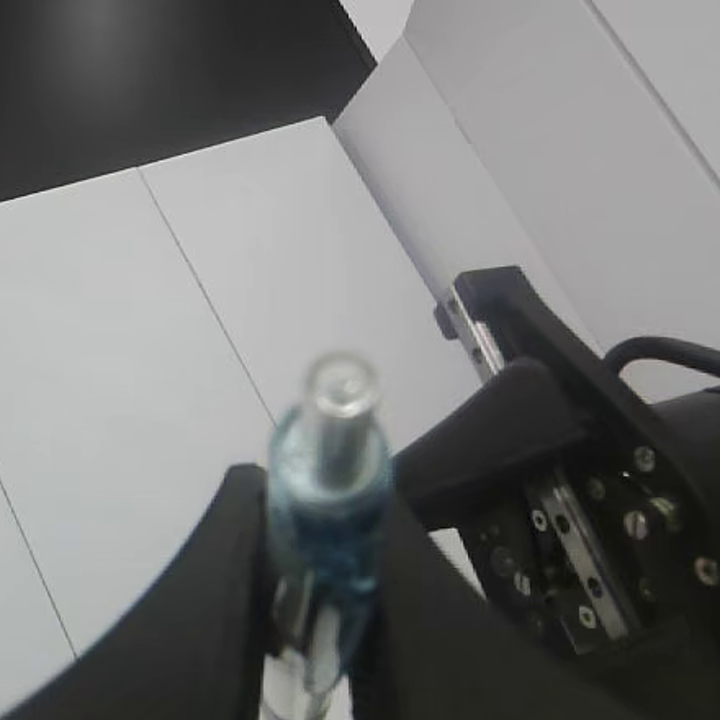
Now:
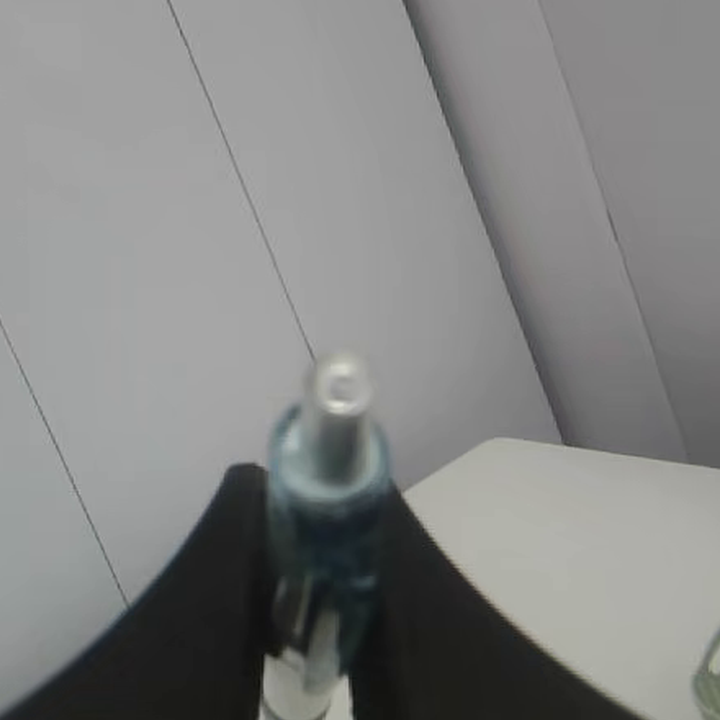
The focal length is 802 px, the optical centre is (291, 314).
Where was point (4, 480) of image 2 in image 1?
out of view
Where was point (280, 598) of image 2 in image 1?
on the gripper
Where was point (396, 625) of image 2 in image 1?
on the gripper
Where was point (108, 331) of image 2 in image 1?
hidden
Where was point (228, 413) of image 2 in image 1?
out of view
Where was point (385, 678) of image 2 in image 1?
on the gripper
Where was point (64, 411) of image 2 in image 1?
out of view
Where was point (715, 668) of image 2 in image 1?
out of view
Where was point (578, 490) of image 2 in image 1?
out of view
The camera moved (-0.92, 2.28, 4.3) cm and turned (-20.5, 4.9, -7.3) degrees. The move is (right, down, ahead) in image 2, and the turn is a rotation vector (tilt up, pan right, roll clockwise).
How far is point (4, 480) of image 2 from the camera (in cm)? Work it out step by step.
Match in image 1: out of view, so can't triangulate
Depth ≈ 98.6 cm
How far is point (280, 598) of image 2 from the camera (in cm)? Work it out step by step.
Match in image 1: it moves with the camera, so can't triangulate
Depth ≈ 9.6 cm
